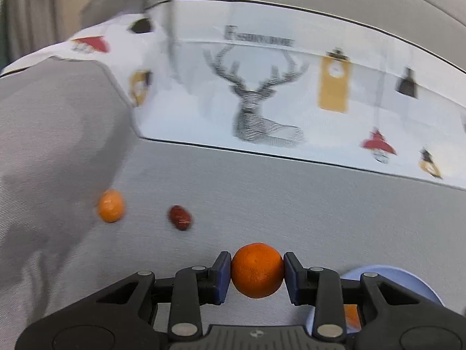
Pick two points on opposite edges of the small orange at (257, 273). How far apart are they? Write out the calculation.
True span ≈ 3.5 cm
Edges: (257, 242), (257, 298)
Span in the image = 298 − 242 = 56 px
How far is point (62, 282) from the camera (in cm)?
19.5
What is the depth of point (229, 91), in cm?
42.6
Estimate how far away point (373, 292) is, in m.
0.078
